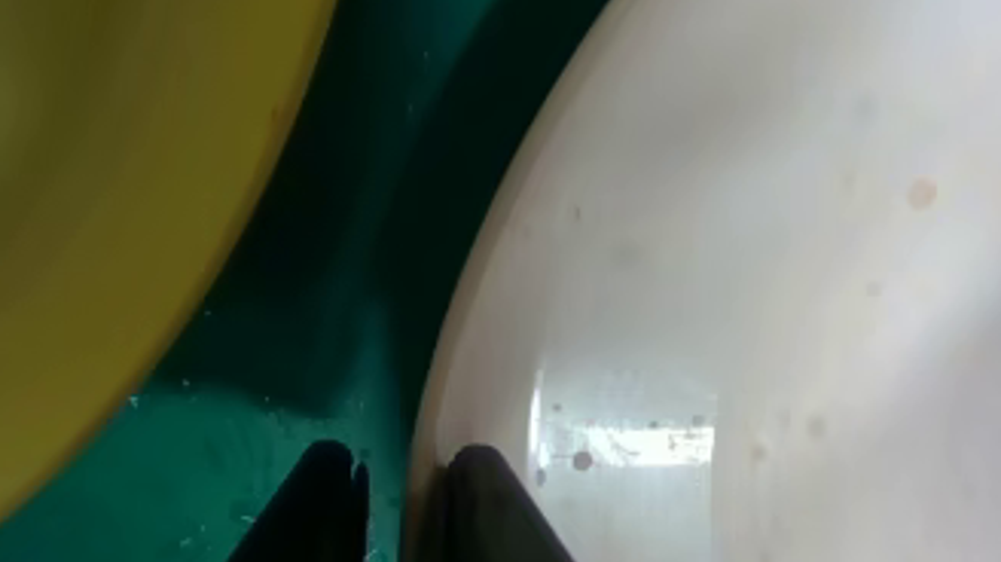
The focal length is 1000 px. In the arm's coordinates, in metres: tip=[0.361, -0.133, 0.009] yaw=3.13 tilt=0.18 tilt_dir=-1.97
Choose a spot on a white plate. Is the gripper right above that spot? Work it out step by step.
White plate: at (920, 294)
Spot straight below the gripper: (388, 421)
Gap right in the image ≈ 0.057 m
Gap up in the image ≈ 0.015 m
Image right, in the arm's axes = (cos(yaw), sin(yaw)) = (cos(3.13), sin(3.13)) = (-1.000, 0.012)
Image up, in the arm's axes = (-sin(yaw), cos(yaw)) = (-0.012, -1.000)
Move = gap right × image right + gap up × image up = 0.057 × (-1.000, 0.012) + 0.015 × (-0.012, -1.000) = (-0.057, -0.014) m
New position = tip + move = (0.361, -0.133) + (-0.057, -0.014) = (0.304, -0.147) m
Distance to move = √((-0.057)² + (-0.014)²) = 0.059 m
Lined up (within 0.02 m)? 0.059 ≥ 0.02, so no
